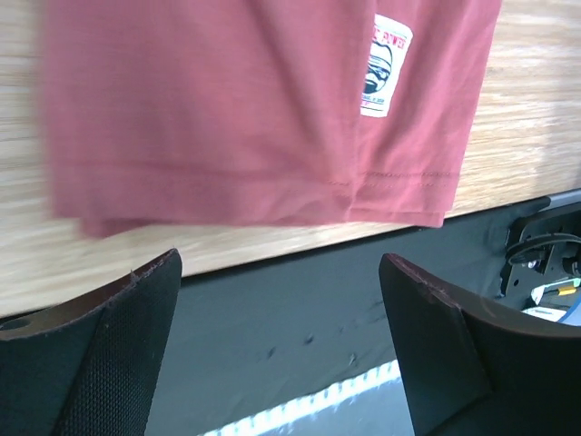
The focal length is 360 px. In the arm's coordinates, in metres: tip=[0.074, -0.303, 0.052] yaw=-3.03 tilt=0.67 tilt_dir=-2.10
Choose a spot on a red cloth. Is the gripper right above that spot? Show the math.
Red cloth: pixel (191, 113)
Where the gripper would land: (251, 231)
Gap right in the image ≈ -0.025 m
Gap up in the image ≈ 0.059 m
Image right, in the arm's axes = (cos(yaw), sin(yaw)) = (cos(-3.03), sin(-3.03)) = (-0.994, -0.111)
Image up, in the arm's axes = (-sin(yaw), cos(yaw)) = (0.111, -0.994)
Move = gap right · image right + gap up · image up = -0.025 · (-0.994, -0.111) + 0.059 · (0.111, -0.994) = (0.031, -0.056) m
New position = tip + move = (0.074, -0.303) + (0.031, -0.056) = (0.105, -0.359) m
Distance to move = √(0.031² + (-0.056)²) = 0.064 m
Lined up (within 0.02 m)? 0.064 ≥ 0.02, so no
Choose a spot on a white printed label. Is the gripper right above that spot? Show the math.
White printed label: pixel (392, 35)
Where the gripper would land: (251, 231)
Gap right in the image ≈ 0.073 m
Gap up in the image ≈ 0.093 m
Image right, in the arm's axes = (cos(yaw), sin(yaw)) = (cos(-3.03), sin(-3.03)) = (-0.994, -0.111)
Image up, in the arm's axes = (-sin(yaw), cos(yaw)) = (0.111, -0.994)
Move = gap right · image right + gap up · image up = 0.073 · (-0.994, -0.111) + 0.093 · (0.111, -0.994) = (-0.062, -0.101) m
New position = tip + move = (0.074, -0.303) + (-0.062, -0.101) = (0.012, -0.404) m
Distance to move = √((-0.062)² + (-0.101)²) = 0.119 m
Lined up (within 0.02 m)? 0.119 ≥ 0.02, so no
